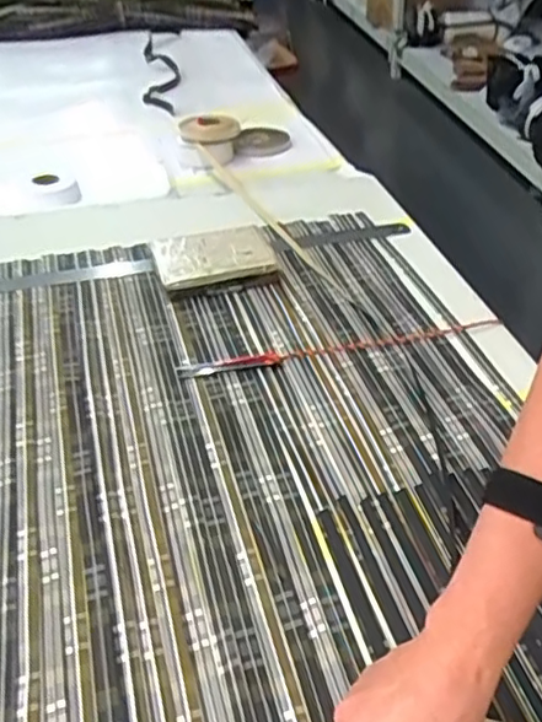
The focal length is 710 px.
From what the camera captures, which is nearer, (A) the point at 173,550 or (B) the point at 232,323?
(A) the point at 173,550

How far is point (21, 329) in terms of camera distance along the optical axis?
0.854m

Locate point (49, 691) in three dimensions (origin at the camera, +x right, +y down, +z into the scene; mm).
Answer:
(-151, 226, 480)

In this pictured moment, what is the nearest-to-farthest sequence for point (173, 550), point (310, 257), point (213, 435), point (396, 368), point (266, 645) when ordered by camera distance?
point (266, 645)
point (173, 550)
point (213, 435)
point (396, 368)
point (310, 257)

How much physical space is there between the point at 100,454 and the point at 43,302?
280 millimetres

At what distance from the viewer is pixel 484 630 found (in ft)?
1.116

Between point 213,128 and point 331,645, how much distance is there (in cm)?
100.8

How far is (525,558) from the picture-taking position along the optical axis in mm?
343

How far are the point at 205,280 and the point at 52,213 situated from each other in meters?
0.329

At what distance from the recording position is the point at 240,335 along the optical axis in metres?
0.843

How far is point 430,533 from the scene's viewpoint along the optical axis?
1.883 ft

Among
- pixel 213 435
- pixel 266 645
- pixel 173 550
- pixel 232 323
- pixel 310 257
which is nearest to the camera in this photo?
pixel 266 645

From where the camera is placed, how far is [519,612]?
1.121 feet

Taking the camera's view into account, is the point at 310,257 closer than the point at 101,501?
No

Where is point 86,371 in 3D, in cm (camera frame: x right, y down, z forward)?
(-18.8, 1.6, 78.6)

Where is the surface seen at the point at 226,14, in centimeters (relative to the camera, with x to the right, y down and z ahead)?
(-10.6, -95.1, 224.9)

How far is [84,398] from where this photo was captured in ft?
2.461

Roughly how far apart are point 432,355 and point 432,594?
1.038 ft

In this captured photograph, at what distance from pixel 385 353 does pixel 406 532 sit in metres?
0.261

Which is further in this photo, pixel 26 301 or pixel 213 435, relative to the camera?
pixel 26 301

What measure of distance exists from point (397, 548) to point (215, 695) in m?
0.190

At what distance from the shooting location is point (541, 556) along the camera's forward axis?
0.343 metres

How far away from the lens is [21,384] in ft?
2.558
